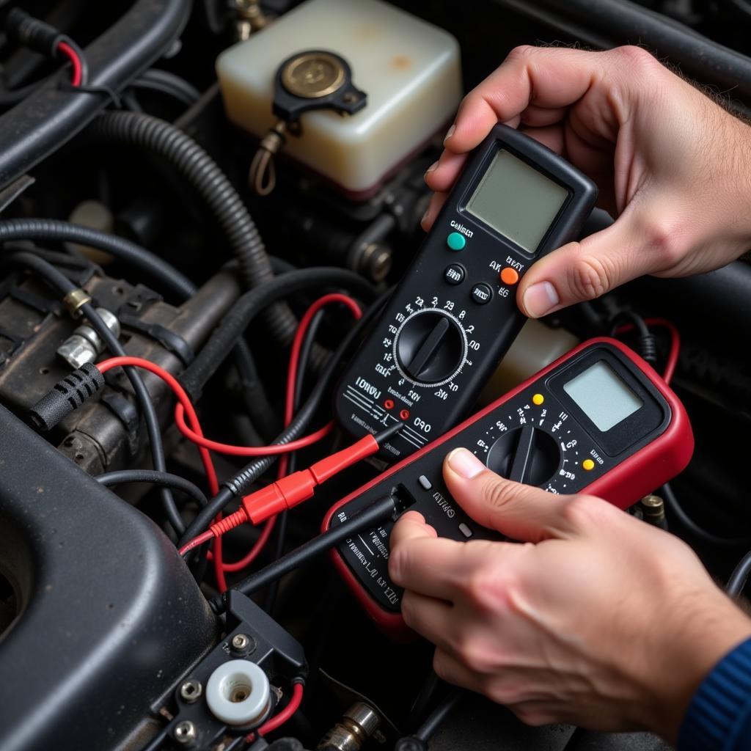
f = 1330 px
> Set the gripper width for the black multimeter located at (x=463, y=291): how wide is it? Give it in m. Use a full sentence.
Side to side, the width of the black multimeter located at (x=463, y=291) is about 0.056 m.
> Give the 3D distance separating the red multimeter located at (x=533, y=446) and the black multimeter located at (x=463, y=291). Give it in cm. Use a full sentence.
The black multimeter located at (x=463, y=291) lies at a distance from the red multimeter located at (x=533, y=446) of about 8.0 cm.
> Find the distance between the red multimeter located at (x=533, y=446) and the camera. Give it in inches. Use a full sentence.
From the viewpoint of this photo, the red multimeter located at (x=533, y=446) is 22.5 in away.
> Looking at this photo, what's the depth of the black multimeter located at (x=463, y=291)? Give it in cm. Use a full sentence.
In this image, the depth of the black multimeter located at (x=463, y=291) is roughly 60.3 cm.
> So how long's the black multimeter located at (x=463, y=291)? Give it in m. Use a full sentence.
The longest visible dimension of the black multimeter located at (x=463, y=291) is 0.158 m.
